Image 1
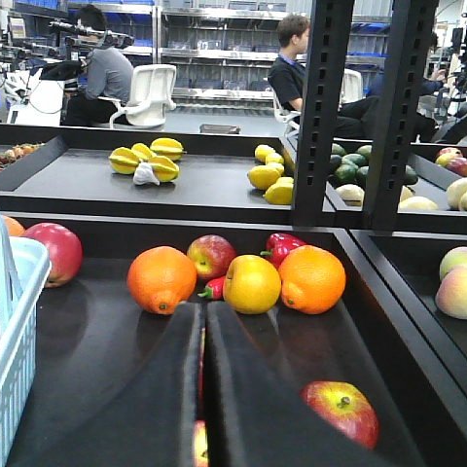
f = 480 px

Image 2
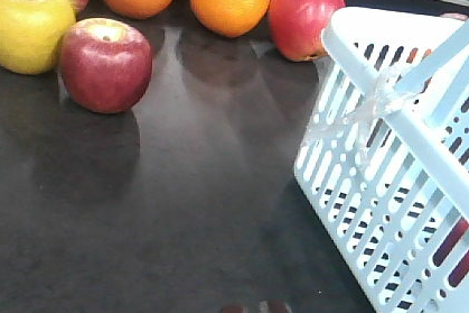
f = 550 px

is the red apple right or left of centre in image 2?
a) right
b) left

b

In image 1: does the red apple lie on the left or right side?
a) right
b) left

a

